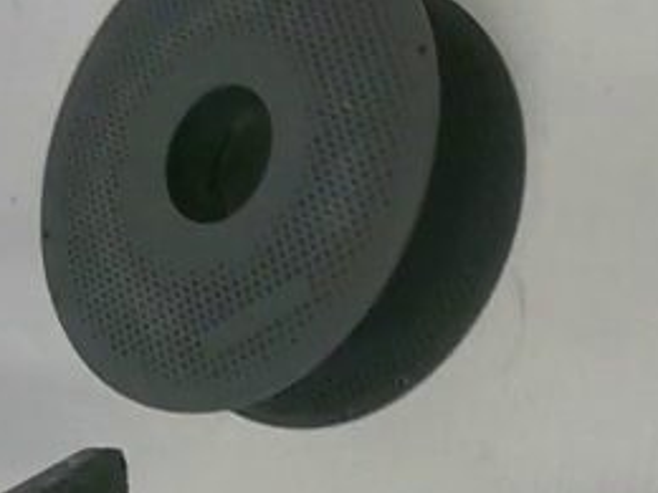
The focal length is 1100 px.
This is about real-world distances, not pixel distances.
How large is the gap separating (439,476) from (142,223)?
15.2 cm

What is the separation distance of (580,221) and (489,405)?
77mm

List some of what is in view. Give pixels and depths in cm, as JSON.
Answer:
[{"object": "spool", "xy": [142, 218], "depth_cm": 44.2}]

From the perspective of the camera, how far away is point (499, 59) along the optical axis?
436 mm

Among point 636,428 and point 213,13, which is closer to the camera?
point 636,428

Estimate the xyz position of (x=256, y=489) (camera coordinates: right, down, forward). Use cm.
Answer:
(-2.9, 10.3, 46.3)

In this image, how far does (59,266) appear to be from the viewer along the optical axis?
0.467 m

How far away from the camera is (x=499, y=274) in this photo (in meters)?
0.413

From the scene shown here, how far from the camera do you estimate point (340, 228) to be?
1.241 ft

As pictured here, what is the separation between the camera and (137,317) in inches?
16.94

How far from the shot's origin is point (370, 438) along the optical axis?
1.418 feet

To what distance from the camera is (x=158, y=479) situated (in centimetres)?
49.9

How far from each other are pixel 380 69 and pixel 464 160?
68mm

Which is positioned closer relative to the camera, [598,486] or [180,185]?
[598,486]

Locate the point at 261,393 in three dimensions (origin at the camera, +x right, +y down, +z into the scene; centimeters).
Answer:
(-2.2, 5.1, 38.4)

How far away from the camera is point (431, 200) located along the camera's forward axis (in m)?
0.441

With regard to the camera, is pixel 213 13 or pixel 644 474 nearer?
pixel 644 474

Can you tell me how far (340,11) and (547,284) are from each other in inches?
4.89
